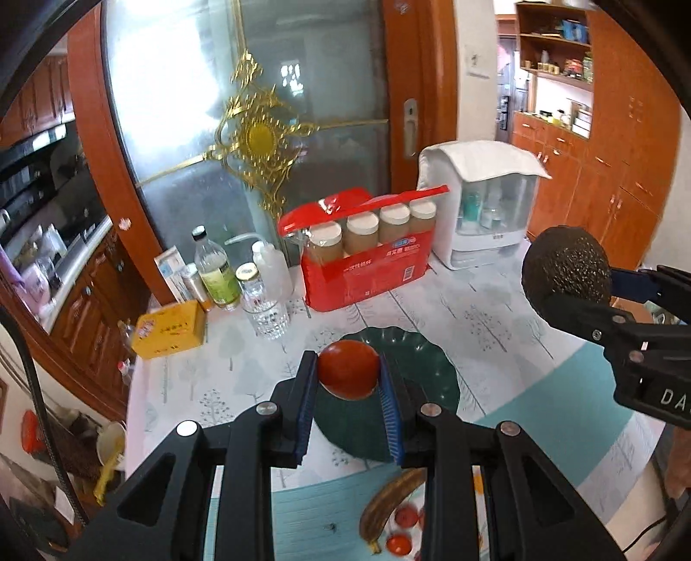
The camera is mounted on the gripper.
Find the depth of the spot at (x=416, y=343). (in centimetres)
approximately 46 centimeters
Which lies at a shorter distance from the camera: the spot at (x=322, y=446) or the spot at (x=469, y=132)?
the spot at (x=322, y=446)
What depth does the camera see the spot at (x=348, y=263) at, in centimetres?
approximately 46 centimeters
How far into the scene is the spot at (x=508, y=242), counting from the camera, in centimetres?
approximately 55 centimeters
